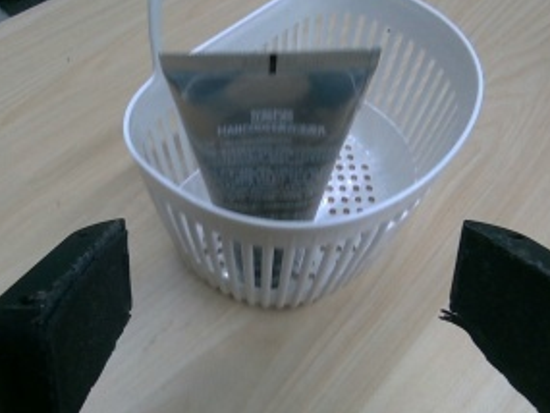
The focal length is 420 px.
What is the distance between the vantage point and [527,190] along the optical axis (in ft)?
0.917

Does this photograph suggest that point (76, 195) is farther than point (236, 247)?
Yes

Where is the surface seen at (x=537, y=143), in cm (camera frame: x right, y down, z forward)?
(18.4, -4.4, 30.2)

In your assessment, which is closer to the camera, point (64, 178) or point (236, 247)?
point (236, 247)

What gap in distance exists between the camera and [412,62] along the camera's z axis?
228mm

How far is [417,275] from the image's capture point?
0.243 meters

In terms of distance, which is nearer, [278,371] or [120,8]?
[278,371]

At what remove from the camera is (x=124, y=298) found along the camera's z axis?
93mm

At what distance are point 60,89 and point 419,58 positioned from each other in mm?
257

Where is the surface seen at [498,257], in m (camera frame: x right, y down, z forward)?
(0.044, 0.010, 0.084)

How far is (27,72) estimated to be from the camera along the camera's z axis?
32.4 cm

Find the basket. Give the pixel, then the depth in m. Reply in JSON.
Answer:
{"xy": [425, 70], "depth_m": 0.221}

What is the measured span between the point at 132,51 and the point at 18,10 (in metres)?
1.500

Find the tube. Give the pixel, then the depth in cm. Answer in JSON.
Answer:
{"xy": [271, 128], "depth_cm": 13.6}

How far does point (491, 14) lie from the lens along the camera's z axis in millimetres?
385

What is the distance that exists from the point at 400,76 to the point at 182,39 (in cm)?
19.8

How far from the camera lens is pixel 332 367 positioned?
0.700 feet

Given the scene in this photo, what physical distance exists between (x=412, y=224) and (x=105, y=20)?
31.0cm

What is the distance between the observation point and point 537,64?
1.148 ft
